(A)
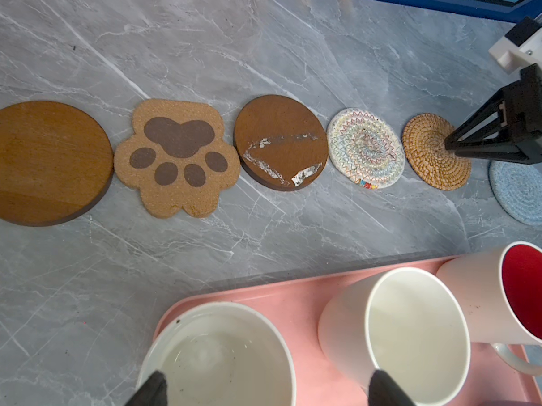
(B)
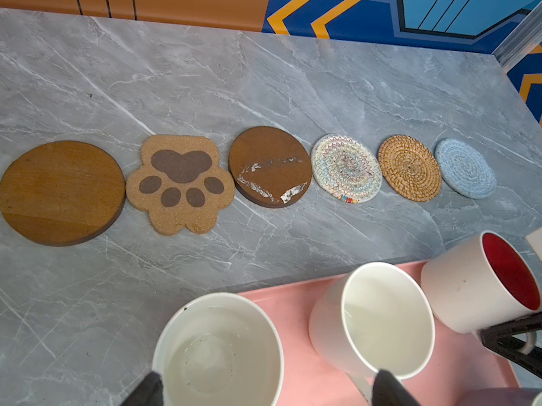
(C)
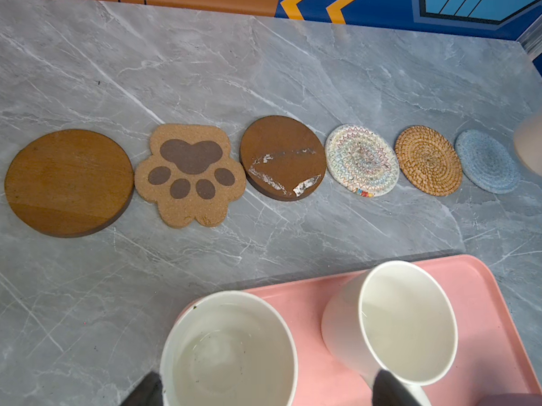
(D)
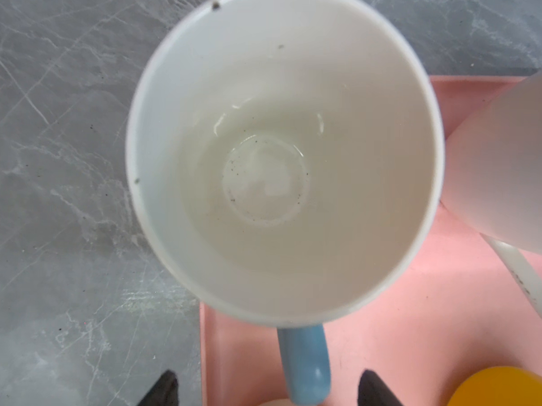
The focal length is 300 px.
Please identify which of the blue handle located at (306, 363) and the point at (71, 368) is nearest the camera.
The blue handle located at (306, 363), by the look of it.

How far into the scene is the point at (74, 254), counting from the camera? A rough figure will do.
Approximately 18 cm.

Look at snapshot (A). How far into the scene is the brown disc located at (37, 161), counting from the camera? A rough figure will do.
26 cm or so.

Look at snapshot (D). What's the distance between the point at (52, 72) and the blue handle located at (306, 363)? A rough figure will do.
20 cm or so.

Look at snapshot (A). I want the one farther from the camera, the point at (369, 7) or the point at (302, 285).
It would be the point at (369, 7).

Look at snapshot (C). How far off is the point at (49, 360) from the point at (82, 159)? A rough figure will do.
approx 18 cm

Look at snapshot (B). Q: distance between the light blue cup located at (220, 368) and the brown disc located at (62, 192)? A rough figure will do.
Roughly 23 cm.

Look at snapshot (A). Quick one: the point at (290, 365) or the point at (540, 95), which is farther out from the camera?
That would be the point at (540, 95).

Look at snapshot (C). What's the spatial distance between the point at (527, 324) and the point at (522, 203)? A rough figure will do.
I'd say 18 cm.

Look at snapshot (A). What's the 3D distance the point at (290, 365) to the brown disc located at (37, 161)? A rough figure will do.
About 26 cm apart.

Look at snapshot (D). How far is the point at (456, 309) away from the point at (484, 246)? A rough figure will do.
Around 4 cm.

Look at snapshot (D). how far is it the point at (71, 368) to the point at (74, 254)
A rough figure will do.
Estimated: 6 cm.

